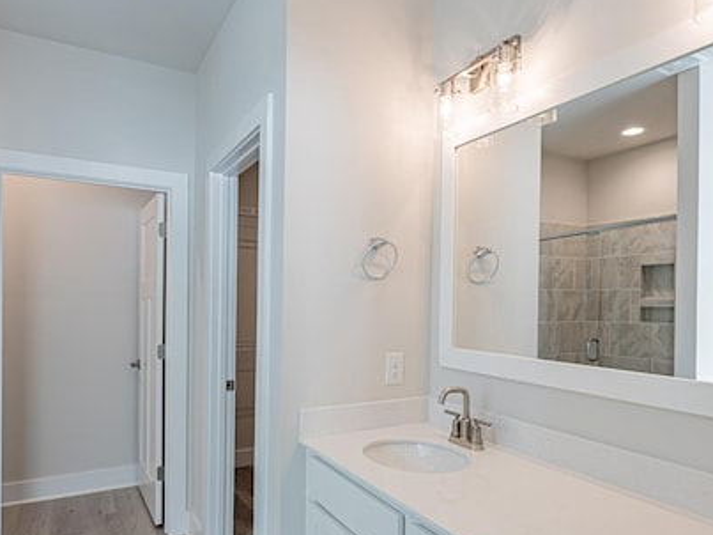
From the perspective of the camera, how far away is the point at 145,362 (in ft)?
11.0

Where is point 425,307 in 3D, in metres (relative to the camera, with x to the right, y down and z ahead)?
(0.27, 0.16, 2.01)

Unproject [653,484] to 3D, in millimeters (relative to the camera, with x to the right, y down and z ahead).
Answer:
(725, 529, 1187)

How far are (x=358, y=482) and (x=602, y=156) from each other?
3.74 feet

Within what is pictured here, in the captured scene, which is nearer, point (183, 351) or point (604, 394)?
point (604, 394)

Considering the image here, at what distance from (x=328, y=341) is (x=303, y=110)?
0.78 metres

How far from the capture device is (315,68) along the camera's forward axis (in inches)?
71.7

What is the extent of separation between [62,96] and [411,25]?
1.89 m

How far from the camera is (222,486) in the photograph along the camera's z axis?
2522 mm

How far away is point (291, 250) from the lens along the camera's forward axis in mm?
1744

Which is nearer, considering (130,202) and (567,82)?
(567,82)

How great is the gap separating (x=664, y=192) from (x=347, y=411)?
3.90ft

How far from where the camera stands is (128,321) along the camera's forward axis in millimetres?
3745

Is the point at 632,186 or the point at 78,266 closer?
the point at 632,186

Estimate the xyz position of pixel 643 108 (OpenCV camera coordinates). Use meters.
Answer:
(0.75, -0.41, 1.35)

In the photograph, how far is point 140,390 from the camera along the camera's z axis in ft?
11.7

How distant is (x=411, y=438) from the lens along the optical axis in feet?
5.69

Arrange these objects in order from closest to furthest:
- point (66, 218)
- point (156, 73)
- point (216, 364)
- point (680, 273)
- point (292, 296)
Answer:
point (680, 273)
point (292, 296)
point (216, 364)
point (156, 73)
point (66, 218)

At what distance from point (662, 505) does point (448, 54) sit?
166 cm

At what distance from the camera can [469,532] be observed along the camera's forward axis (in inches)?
39.9

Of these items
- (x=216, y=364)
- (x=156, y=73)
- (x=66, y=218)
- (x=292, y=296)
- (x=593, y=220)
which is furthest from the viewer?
(x=66, y=218)

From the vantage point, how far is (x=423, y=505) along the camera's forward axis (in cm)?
115

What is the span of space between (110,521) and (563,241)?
304cm
